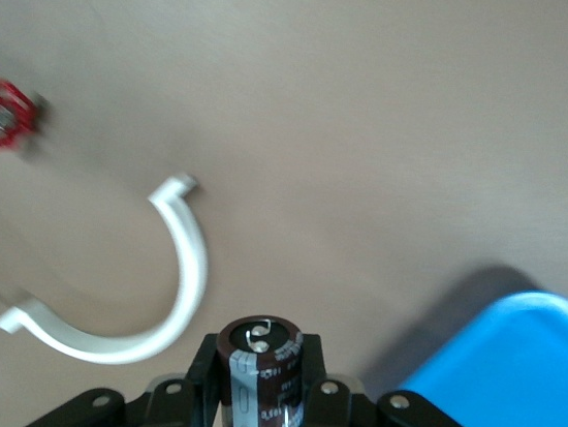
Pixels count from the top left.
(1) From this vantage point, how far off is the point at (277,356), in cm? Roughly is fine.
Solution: 13 cm
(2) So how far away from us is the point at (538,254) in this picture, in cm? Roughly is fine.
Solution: 29 cm
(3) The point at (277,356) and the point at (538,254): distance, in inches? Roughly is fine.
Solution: 10 in
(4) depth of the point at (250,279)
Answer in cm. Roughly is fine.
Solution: 31 cm
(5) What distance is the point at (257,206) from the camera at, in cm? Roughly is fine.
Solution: 30 cm
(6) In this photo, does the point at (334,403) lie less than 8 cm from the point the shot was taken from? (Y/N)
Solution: N
